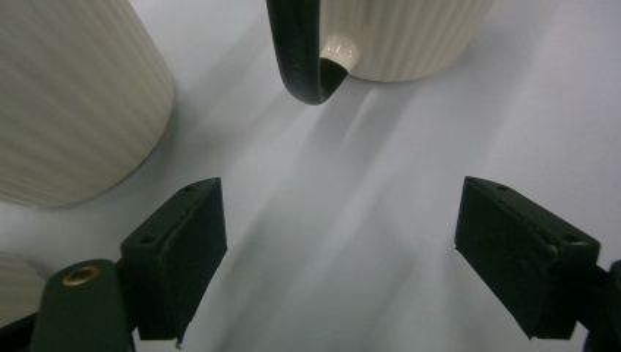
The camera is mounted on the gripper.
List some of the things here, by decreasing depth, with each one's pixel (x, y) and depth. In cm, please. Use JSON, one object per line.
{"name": "white ribbed mug", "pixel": [87, 93], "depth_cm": 9.0}
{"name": "white ribbed mug", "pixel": [317, 43], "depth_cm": 7.9}

